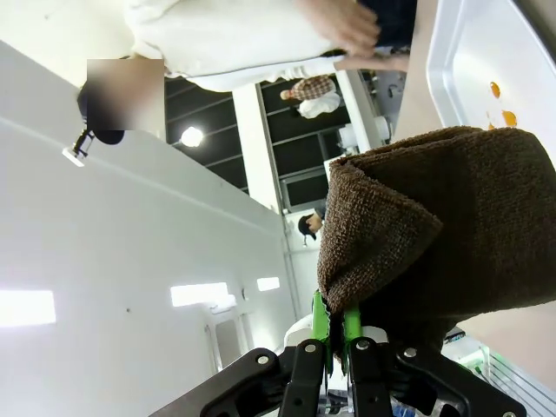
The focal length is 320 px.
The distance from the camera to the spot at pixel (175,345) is 2.38 meters.
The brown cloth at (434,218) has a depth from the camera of 0.11 meters.
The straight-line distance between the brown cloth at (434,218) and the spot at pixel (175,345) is 2.64 meters.
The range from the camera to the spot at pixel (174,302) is 2.53 meters.
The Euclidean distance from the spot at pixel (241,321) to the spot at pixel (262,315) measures 0.73 meters.
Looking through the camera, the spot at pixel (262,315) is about 4.27 meters away.
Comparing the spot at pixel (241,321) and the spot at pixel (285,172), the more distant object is the spot at pixel (285,172).
